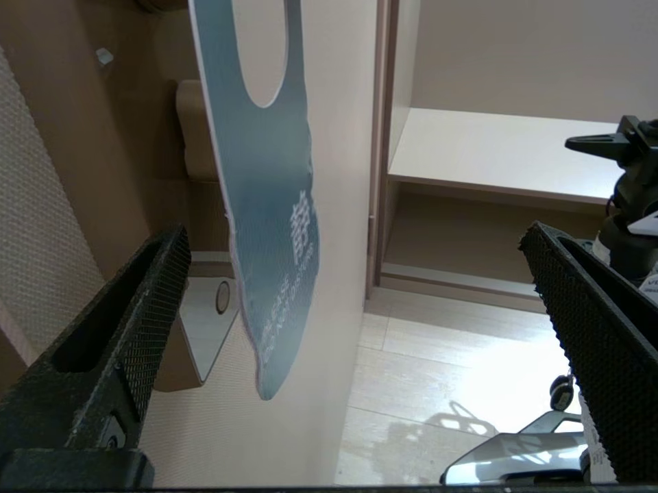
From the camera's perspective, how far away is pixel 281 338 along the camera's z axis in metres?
0.173

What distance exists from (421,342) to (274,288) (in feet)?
3.901

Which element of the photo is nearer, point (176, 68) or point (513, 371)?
point (176, 68)

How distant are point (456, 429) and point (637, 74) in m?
1.139

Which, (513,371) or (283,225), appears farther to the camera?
(513,371)

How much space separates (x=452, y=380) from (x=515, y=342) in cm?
24.8

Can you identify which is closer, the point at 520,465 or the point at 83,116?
the point at 83,116

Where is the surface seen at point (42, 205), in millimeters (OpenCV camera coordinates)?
(-80, -11, 122)

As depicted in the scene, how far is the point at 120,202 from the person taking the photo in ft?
0.421

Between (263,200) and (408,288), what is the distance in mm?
1337

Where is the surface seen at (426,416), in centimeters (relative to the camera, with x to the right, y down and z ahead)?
(24.5, 42.8, 111.0)

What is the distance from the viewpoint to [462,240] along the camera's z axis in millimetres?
1540

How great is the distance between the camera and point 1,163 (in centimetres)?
11.0

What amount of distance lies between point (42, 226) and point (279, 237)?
0.240ft

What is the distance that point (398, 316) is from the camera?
1.353 metres

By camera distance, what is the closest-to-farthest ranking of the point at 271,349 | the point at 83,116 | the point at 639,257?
the point at 83,116
the point at 271,349
the point at 639,257

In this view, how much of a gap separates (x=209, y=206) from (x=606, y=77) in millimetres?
1540

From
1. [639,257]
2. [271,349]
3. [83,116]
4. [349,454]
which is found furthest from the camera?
[349,454]

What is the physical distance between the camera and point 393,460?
102.4 cm

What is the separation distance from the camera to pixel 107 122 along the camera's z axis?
4.62 inches

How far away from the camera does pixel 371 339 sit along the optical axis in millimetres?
1280

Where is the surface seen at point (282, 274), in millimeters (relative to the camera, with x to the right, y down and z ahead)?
(-17, 11, 165)

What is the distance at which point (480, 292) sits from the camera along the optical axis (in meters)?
1.386
